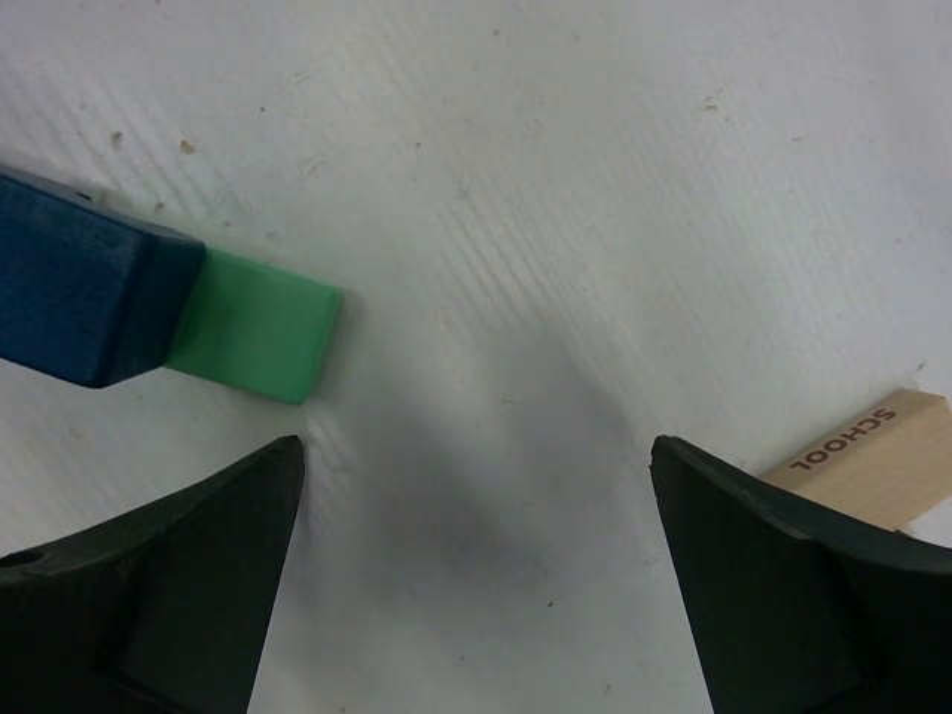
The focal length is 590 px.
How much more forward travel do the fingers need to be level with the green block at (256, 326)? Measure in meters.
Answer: 0.011 m
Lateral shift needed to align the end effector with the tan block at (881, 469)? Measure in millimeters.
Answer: 107 mm right
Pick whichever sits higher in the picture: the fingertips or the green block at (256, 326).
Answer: the green block at (256, 326)
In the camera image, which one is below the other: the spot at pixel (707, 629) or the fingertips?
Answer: the spot at pixel (707, 629)
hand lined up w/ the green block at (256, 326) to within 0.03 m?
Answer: no
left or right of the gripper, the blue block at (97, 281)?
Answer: left
